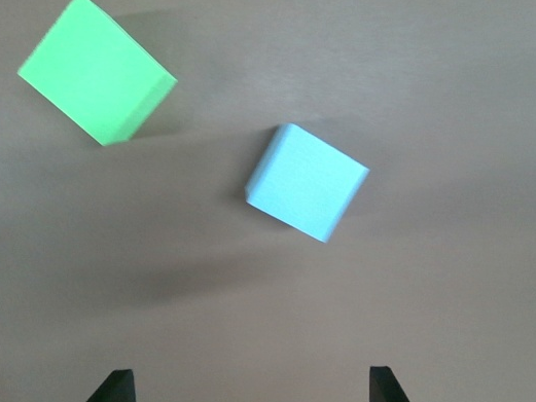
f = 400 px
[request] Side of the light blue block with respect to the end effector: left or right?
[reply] right
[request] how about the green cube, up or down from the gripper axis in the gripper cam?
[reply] up
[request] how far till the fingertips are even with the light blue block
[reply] about 11.1 centimeters
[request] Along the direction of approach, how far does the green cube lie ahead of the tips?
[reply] about 8.5 centimeters
